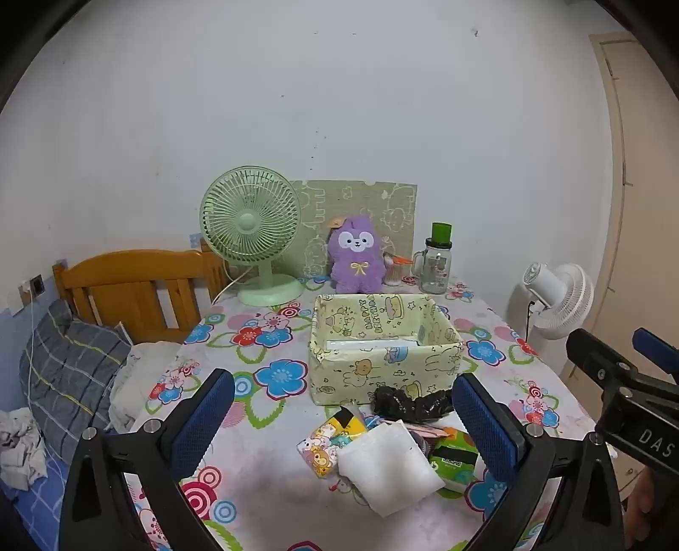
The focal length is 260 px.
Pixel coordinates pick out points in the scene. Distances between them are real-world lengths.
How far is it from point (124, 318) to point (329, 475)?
981mm

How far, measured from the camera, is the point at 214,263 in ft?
2.276

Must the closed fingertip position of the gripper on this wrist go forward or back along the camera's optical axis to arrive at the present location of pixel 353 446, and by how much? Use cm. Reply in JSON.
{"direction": "forward", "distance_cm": 8.6}

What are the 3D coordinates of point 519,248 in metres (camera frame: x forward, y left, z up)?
(0.785, -0.648, 0.175)

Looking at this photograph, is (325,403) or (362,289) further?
(362,289)

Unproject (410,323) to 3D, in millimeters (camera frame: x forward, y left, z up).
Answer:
(449, -120, -48)

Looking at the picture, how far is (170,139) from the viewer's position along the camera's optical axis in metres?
0.554

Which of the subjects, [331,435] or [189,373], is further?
[189,373]

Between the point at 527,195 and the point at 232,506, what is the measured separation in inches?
42.99

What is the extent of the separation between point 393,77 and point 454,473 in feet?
2.869

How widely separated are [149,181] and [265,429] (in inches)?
31.37

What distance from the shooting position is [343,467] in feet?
0.690

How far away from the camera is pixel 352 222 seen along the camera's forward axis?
69.4 centimetres

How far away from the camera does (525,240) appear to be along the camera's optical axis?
2.541 feet

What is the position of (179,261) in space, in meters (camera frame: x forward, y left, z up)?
(0.689, 0.503, 0.106)

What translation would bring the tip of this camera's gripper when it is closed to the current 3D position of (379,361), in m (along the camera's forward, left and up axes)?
(0.168, -0.044, -0.042)

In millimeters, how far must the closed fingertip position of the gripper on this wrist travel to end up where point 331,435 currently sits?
165

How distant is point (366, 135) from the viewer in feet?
2.035

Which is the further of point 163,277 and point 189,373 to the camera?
point 163,277

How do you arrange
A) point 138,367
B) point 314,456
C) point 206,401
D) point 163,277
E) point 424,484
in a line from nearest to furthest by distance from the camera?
point 206,401
point 424,484
point 314,456
point 138,367
point 163,277

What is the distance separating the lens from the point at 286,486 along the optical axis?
22.3 cm

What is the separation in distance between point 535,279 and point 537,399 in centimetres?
51.6

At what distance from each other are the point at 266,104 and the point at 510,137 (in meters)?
0.771

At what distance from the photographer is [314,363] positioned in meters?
0.297

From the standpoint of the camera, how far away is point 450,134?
0.621 m

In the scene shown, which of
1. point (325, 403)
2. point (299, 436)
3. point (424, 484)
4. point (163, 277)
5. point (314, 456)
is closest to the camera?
point (424, 484)

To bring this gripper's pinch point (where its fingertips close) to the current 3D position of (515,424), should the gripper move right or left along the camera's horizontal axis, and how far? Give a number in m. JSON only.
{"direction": "right", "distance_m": 0.056}
